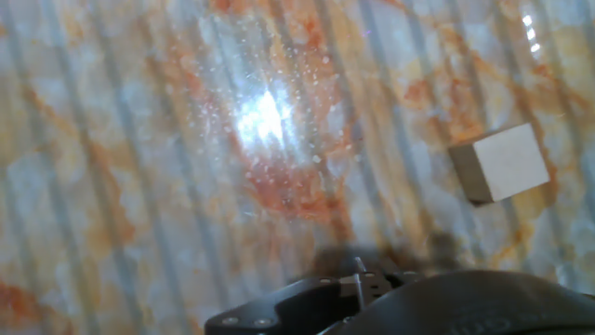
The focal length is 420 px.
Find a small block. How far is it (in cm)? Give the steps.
Position in the image: (498, 162)
Endpoints: (460, 179), (539, 150)
Apparent size = √((539 − 460)² + (179 − 150)²) = 84 px
Actual size ≈ 7.9 cm
Distance = focal length × actual size ÷ apparent size = 420 × 7.9 ÷ 84 = 39.5 cm
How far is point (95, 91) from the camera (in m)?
0.438
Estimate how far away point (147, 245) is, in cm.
43.8
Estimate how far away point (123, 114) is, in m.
0.439
